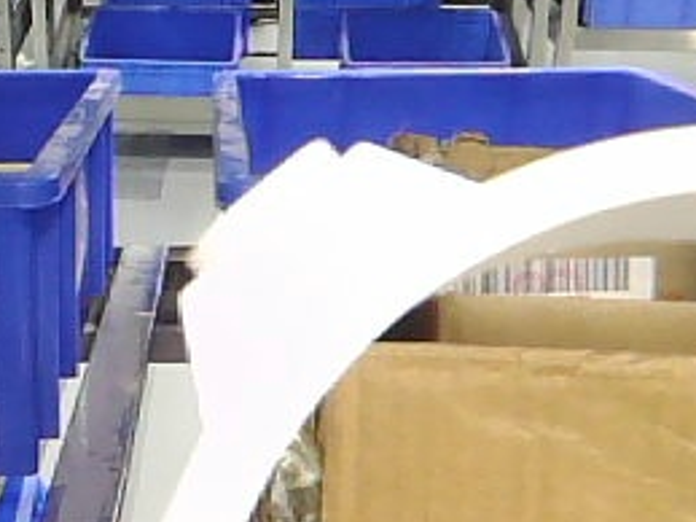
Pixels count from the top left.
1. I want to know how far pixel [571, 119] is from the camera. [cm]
About 106.9cm
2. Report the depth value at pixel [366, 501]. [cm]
About 36.1cm
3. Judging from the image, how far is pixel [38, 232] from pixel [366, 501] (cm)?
About 34.7cm
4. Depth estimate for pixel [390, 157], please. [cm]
About 17.5cm
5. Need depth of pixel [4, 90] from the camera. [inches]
About 41.0in
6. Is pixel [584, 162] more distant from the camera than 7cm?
Yep
